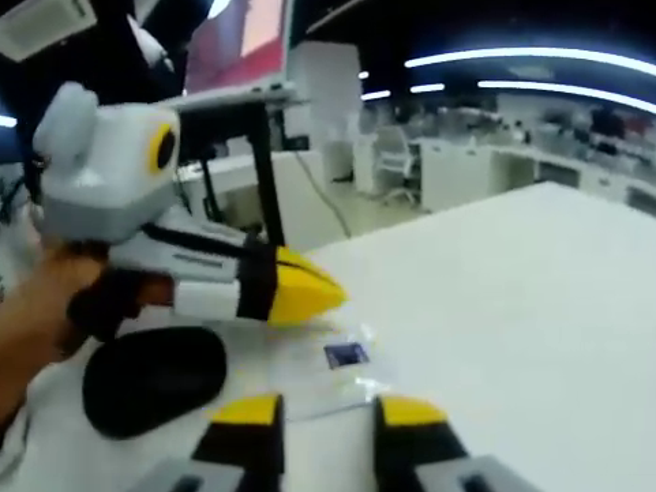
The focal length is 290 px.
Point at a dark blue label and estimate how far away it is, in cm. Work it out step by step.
Position in the image: (345, 356)
Endpoints: (326, 357), (364, 350)
Span in the image = √((364 − 326)² + (357 − 350)²) = 39 px
True span ≈ 2.3 cm
Depth = focal length × true span / span in the image = 290 × 2.3 / 39 = 17.1 cm
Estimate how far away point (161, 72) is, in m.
0.861
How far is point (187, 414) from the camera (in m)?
0.130
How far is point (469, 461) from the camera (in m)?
0.061
